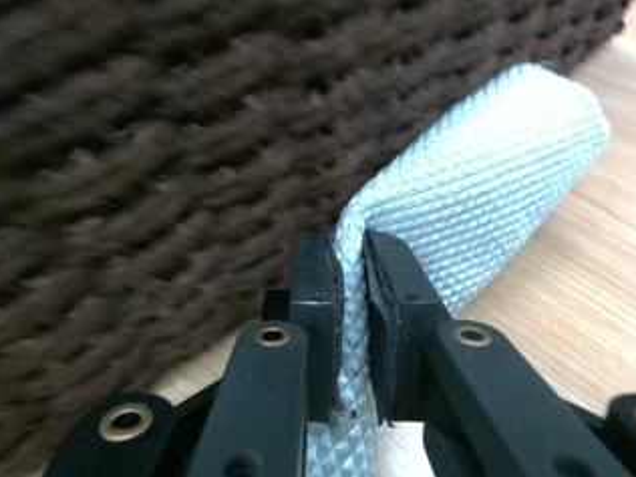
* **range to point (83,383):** 112 millimeters
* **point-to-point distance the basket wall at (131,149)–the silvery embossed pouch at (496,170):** 91 millimeters
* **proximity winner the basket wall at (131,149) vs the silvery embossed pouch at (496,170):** the basket wall
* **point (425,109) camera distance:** 127 millimeters
